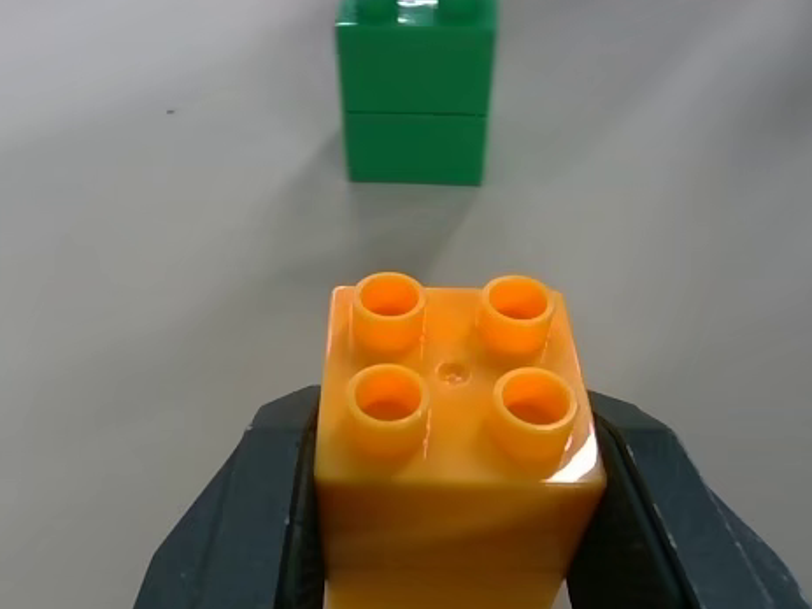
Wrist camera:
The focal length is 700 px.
1. Quick check: width of the green cube at pixel (393,148) (mm)? Return JSON.
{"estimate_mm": 16}
2. How much does the green cube at pixel (393,148) measure along its longest side (mm)? Return JSON.
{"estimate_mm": 31}
3. I'd like the distance from the camera to the green cube at pixel (393,148). I need it in mm. Return JSON.
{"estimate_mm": 154}
4. Estimate the distance between the camera and the yellow-orange cube at pixel (458,472). I need it in mm. Return JSON.
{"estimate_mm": 73}
